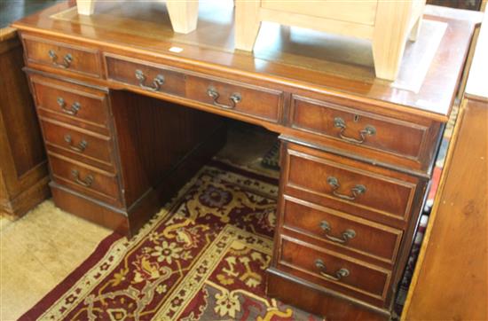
what length is the drawer front seen at (358, 128)
(Unit: m) Answer: 0.33
Which object is longer along its longest side, the brass hardware seen at (362, 132) or the pedestal drawer seen at (341, 230)? Answer: pedestal drawer
For the log: distance between the pedestal drawer seen at (341, 230) and the brass hardware seen at (362, 132), in m? Answer: 0.30
